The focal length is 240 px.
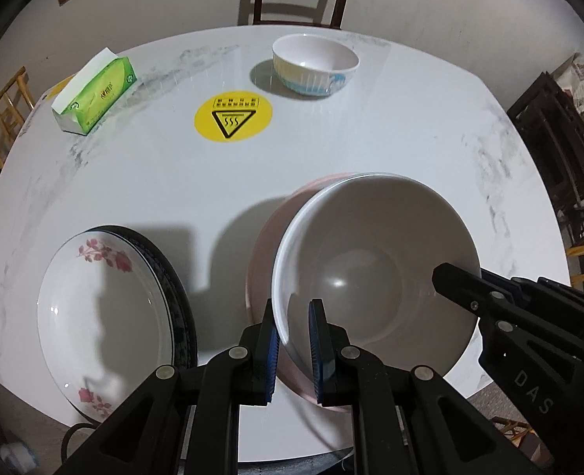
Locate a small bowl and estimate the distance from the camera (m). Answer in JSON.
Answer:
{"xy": [316, 71], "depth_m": 0.222}

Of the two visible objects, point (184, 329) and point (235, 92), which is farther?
point (235, 92)

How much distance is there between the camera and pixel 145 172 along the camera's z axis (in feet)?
0.746

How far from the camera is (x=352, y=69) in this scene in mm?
229

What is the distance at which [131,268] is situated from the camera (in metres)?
0.168

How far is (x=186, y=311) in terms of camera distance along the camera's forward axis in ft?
0.534

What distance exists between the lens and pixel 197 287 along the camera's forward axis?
0.196 m

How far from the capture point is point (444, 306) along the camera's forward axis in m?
0.125

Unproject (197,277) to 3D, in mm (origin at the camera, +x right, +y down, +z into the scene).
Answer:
(-84, 35, 199)

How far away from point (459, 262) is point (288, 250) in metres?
0.101

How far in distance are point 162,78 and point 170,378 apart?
0.413m

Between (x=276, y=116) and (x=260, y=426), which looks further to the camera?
(x=276, y=116)

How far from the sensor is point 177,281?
0.169 metres

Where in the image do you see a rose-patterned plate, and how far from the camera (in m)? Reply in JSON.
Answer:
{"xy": [102, 315], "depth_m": 0.167}

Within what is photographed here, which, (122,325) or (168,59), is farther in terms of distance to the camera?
(168,59)

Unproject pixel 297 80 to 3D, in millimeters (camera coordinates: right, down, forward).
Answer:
(5, -187, 244)

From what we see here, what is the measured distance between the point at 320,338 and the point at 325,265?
7.6 cm

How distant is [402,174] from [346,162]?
71 mm

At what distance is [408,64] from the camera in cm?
37.0
